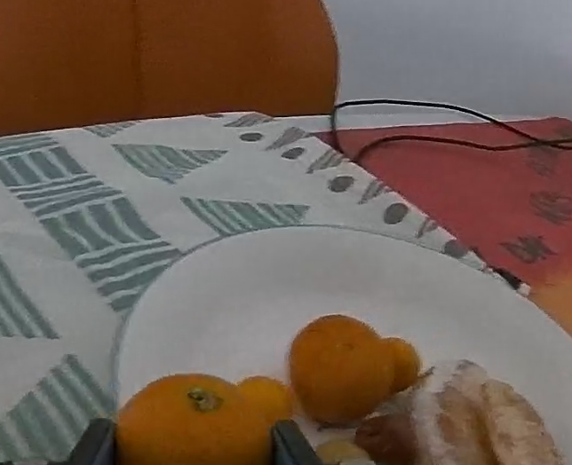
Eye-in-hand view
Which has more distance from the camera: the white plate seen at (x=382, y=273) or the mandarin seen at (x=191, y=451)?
The white plate
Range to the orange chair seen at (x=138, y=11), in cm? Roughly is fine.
About 71 cm
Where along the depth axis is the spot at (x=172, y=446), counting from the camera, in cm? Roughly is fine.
About 12 cm
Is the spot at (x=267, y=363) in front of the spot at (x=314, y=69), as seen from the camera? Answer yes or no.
Yes
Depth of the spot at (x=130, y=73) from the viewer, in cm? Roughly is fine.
About 71 cm
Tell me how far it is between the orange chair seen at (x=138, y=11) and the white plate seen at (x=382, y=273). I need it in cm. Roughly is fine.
About 52 cm
